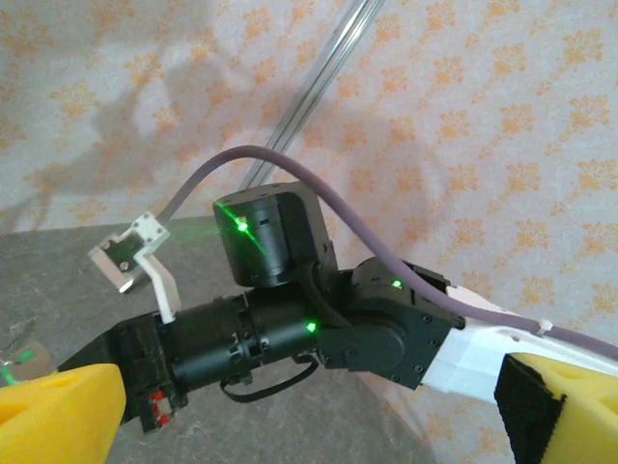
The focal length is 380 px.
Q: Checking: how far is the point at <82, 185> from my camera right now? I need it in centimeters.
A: 57.2
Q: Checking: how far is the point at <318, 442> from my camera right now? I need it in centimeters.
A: 57.2
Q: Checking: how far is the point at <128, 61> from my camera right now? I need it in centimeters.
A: 48.7
